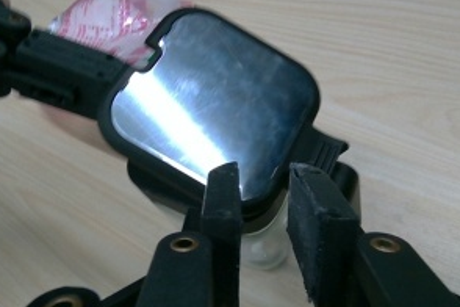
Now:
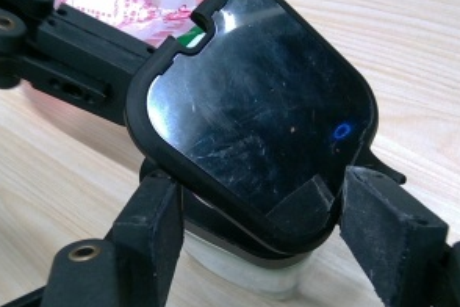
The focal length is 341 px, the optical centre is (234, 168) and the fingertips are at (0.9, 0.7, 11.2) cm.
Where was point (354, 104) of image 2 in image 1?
[294, 89]
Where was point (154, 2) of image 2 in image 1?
[147, 13]
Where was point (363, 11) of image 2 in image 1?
out of view
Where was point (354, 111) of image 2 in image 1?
[294, 95]
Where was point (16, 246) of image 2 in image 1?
[41, 240]
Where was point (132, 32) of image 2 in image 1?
[125, 42]
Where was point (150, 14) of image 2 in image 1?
[143, 25]
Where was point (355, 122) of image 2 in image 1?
[296, 103]
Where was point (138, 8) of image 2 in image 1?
[131, 20]
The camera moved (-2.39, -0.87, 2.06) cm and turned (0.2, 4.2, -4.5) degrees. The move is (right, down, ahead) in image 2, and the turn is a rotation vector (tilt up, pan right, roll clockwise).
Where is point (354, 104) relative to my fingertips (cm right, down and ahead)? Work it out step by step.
Match in image 1: (294, 89)
Lens distortion: small
Corrected for the turn = (294, 89) rotated by (-0.2, -4.2, 4.5) degrees = (274, 95)
Disparity in x = 274 - 354 = -80 px
Pixels from centre = 274 - 234 = 40 px
Depth = (focal length · move right - pixels from centre · move ahead) / disparity = (341 · (-2.39) - 40 · 2.06) / (-80) = (-814.99 - 82.4) / (-80) = -897.39 / (-80) = 11.2 cm
Right of the camera = (x - centre x) · depth / focal length = (354 - 234) · 11.2 / 341 = 3.9 cm
Down from the camera = (y - centre y) · depth / focal length = (104 - 168) · 11.2 / 341 = -2.1 cm
From the fingertips = (right, down, depth) - fingertips = (3.9, -2.1, 11.2) - (0.9, 0.7, 11.2) = (3.0, -2.8, 0.0) cm
Between the fingers? no
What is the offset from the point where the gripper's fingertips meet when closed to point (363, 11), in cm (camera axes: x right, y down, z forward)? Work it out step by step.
Match in image 1: out of view, so can't triangulate
Depth by eye ≈ 29.7 cm
Right of the camera ≈ 11.4 cm
Down from the camera ≈ -13.8 cm
From the fingertips = (right, down, depth) - fingertips = (11.4, -13.8, 29.7) - (0.9, 0.7, 11.2) = (10.5, -14.5, 18.5) cm
Between the fingers? no
